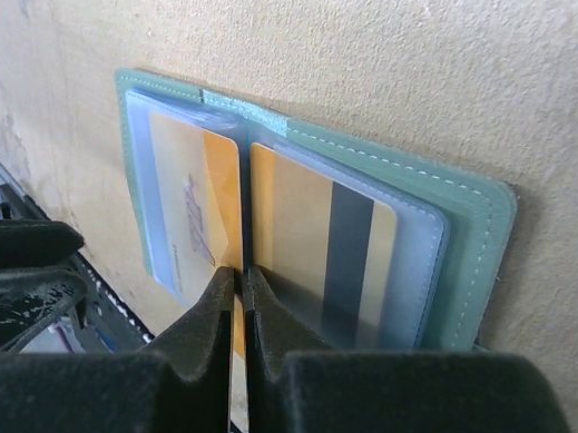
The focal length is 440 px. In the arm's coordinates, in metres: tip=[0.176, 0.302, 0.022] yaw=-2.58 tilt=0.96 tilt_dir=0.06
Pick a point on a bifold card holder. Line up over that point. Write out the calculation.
Bifold card holder: at (376, 239)
Spot straight below the gripper: (266, 262)
Offset right in the picture ≈ 0.047 m
Offset up in the picture ≈ 0.034 m
Picture right, in the arm's axes = (cos(yaw), sin(yaw)) = (cos(-2.58), sin(-2.58)) = (-0.846, -0.533)
Picture up, in the arm's axes = (-sin(yaw), cos(yaw)) = (0.533, -0.846)
Move = offset right * picture right + offset up * picture up = 0.047 * (-0.846, -0.533) + 0.034 * (0.533, -0.846) = (-0.022, -0.054) m
Goal = tip + move = (0.176, 0.302) + (-0.022, -0.054) = (0.154, 0.248) m
Length of the move = sqrt((-0.022)^2 + (-0.054)^2) = 0.058 m
Already lined up (within 0.02 m)? 0.058 >= 0.02, so no
